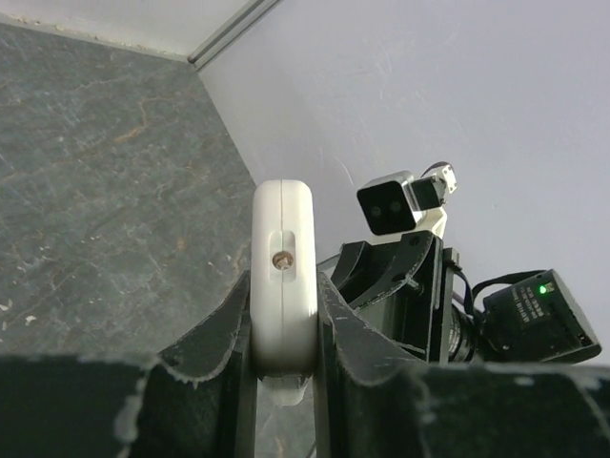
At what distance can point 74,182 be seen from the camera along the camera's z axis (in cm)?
47.9

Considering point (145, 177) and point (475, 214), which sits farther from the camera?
point (475, 214)

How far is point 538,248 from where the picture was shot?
693 millimetres

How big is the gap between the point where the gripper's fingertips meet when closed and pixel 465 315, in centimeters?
20.9

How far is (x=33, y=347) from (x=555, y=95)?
0.759m

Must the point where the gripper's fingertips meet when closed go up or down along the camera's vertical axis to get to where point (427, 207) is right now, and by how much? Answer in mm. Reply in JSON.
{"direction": "up", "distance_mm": 36}

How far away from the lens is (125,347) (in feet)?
1.465

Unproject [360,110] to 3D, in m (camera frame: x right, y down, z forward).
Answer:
(0.102, -0.218, 0.759)

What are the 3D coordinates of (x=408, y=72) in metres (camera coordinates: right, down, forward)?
(0.178, -0.270, 0.714)

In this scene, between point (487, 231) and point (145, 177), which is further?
point (487, 231)

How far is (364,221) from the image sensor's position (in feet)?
2.625

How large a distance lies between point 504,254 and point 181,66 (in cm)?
68.5

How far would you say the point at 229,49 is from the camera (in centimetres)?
83.4

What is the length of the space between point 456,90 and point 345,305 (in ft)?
2.203

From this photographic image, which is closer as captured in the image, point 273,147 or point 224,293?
point 224,293

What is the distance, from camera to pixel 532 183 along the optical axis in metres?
0.675

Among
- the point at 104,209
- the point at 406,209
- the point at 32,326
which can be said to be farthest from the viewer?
the point at 104,209

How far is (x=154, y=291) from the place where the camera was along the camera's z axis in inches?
20.10

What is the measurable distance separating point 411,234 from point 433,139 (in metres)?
0.498

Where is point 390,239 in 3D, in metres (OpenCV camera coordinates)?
(0.066, 0.009, 0.324)

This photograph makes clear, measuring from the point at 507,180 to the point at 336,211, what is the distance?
1.000 feet

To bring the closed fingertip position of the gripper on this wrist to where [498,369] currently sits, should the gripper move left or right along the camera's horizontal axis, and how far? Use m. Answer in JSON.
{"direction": "right", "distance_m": 0.023}

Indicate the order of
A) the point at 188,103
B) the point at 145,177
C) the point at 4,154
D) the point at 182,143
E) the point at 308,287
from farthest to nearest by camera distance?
the point at 188,103, the point at 182,143, the point at 145,177, the point at 4,154, the point at 308,287

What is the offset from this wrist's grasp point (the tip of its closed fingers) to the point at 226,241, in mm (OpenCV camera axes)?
(-123, 1, 522)

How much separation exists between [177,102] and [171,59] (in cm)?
10.6

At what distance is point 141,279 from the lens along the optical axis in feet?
1.648

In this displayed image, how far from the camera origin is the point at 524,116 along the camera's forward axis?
0.660 m
